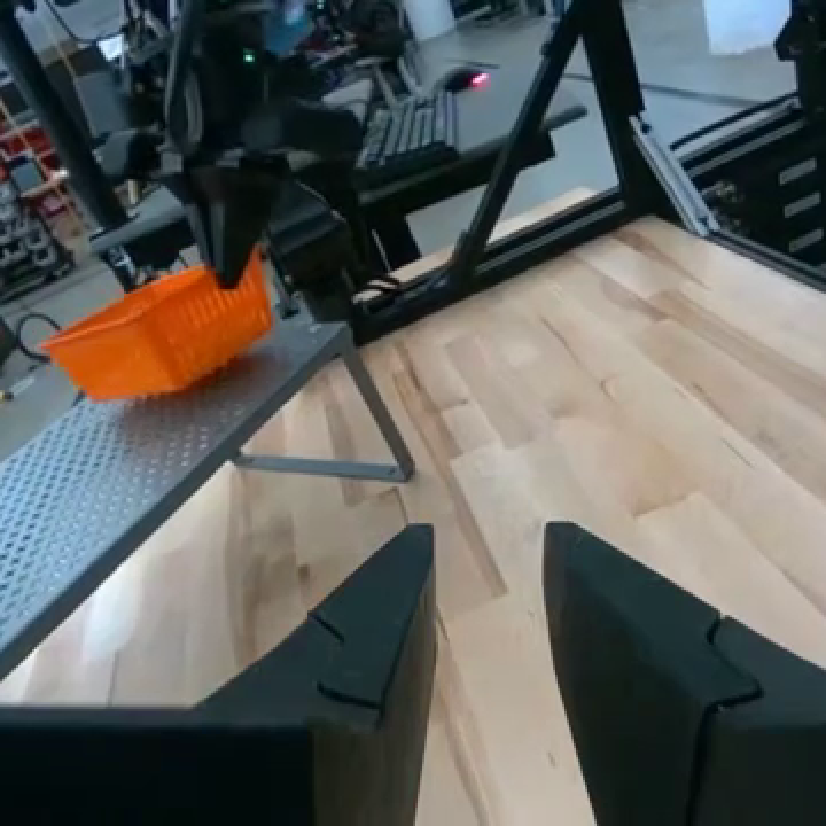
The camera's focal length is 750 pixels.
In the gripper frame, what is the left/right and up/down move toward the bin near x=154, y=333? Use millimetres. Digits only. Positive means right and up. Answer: (-172, -47)
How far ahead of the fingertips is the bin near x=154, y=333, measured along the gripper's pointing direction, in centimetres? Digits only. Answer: 33.7
